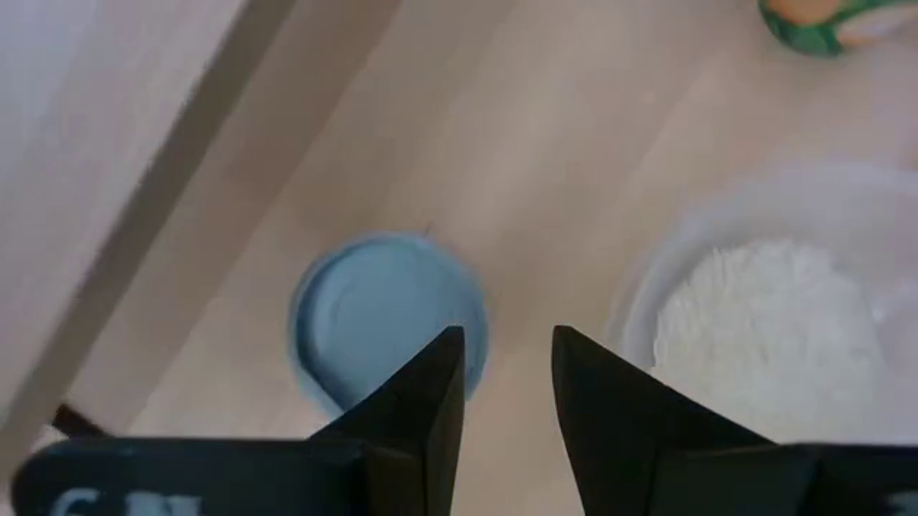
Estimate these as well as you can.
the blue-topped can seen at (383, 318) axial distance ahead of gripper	35 millimetres
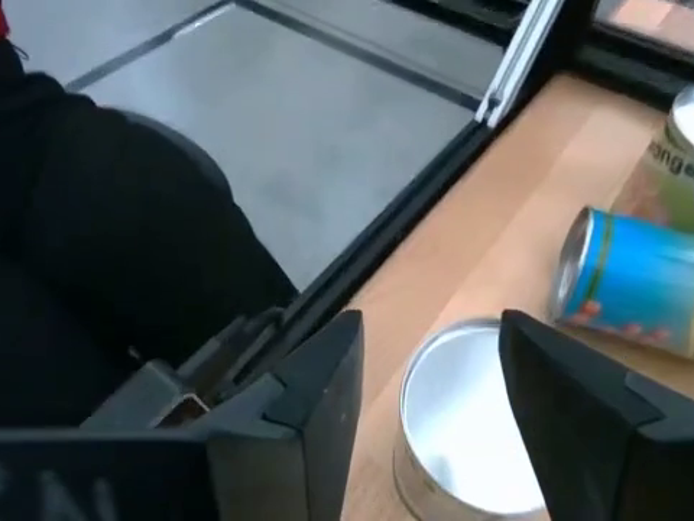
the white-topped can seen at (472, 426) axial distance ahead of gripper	28 millimetres
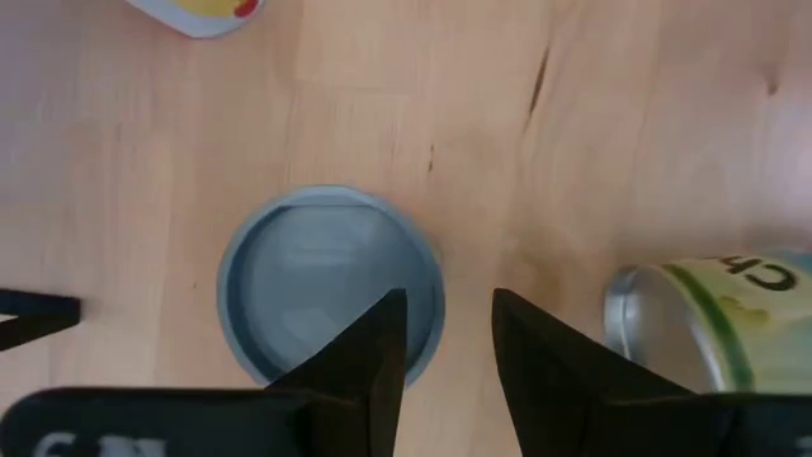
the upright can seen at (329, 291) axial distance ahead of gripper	50 millimetres
